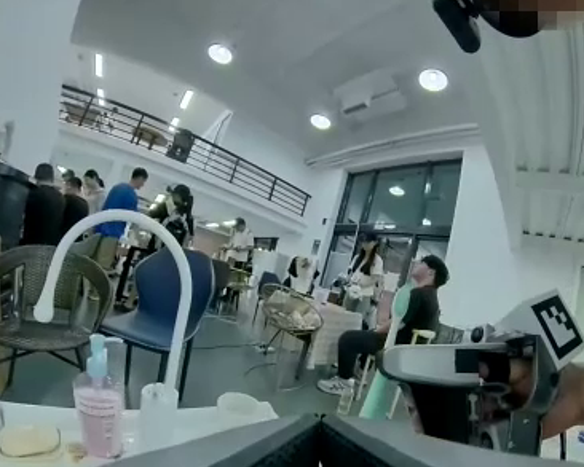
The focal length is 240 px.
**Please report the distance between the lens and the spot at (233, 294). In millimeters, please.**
4244

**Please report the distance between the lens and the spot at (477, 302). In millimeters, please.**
3159

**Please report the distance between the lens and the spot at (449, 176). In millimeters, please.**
4726

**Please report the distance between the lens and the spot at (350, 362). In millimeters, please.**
1563

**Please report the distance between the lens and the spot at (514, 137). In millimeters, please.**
1630

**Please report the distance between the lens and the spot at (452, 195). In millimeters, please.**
4530

